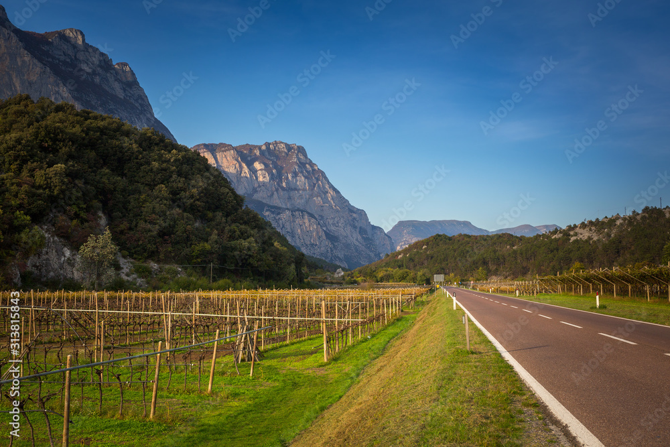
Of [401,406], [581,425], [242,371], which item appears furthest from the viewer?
[242,371]

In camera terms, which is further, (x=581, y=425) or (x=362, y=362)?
(x=362, y=362)

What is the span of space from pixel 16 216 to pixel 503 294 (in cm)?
6930

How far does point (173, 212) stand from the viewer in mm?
77438

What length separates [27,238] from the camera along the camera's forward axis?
50.0 metres

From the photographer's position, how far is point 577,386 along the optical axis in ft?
21.8

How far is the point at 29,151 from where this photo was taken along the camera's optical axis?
61.1 metres

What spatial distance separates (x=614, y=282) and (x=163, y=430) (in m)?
40.2

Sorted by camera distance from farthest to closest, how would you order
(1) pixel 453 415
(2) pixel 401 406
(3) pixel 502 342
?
(3) pixel 502 342, (2) pixel 401 406, (1) pixel 453 415

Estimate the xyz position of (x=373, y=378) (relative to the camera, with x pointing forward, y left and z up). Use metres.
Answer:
(12.20, -1.21, -4.90)

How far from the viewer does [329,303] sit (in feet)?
120

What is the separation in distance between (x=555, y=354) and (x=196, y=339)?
21.0 meters

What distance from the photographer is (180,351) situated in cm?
2061

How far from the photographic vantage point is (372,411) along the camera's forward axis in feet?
25.4

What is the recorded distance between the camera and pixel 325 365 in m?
17.7

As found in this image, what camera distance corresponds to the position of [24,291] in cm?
4544

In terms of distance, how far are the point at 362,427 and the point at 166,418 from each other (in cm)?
606

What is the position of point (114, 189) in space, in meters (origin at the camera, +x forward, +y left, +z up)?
(75.06, 42.69, 6.63)

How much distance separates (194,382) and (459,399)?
36.8 feet

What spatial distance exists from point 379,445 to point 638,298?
3583 centimetres

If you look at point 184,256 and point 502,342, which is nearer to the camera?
point 502,342

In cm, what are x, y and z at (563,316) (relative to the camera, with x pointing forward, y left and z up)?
(1884, -1111, -453)

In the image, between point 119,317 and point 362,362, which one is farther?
point 119,317
